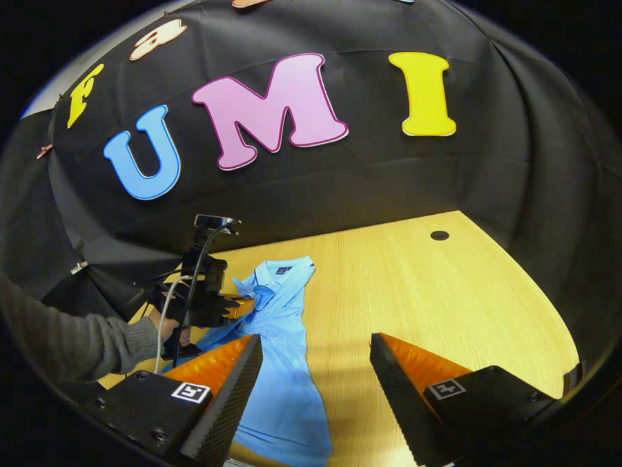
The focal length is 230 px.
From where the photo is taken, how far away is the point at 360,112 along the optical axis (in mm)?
476

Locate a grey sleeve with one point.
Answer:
[76, 342]

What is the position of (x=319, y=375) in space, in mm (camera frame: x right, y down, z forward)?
(14, 248, 278)

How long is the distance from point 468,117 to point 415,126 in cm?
18.3

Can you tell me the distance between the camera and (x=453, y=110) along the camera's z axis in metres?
0.425

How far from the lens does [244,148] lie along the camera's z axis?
0.538m

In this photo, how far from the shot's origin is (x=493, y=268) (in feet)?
1.149

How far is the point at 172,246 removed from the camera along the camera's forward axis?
76.1cm

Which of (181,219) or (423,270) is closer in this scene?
(423,270)

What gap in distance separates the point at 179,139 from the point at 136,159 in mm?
191

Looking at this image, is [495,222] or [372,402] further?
[495,222]

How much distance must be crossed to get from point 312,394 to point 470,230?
583mm

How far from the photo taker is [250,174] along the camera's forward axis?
59.3 centimetres

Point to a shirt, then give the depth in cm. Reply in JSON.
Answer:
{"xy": [281, 369], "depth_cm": 30.1}

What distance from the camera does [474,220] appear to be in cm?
60.9

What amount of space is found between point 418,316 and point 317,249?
38.6 centimetres

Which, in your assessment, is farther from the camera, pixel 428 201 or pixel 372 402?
pixel 428 201

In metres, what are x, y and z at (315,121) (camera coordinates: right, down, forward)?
(0.010, -0.320, 0.497)

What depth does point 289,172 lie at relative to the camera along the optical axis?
590 mm
